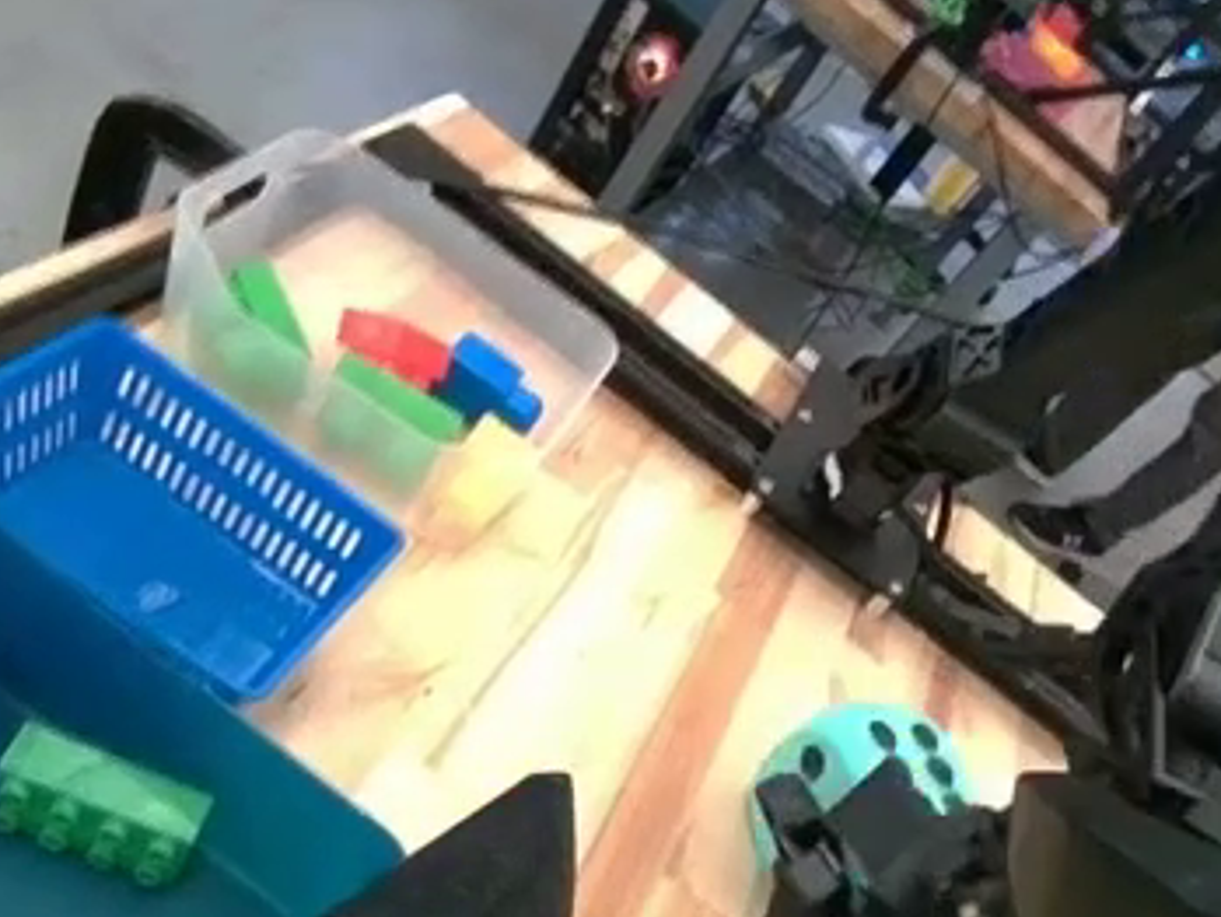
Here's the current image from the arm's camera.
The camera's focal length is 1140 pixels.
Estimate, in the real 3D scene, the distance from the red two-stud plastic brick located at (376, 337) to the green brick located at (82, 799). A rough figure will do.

Roughly 10 in

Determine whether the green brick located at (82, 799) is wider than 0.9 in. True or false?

True

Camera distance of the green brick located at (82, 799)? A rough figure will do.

Roughly 14 in

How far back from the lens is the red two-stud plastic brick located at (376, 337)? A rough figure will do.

Roughly 21 in

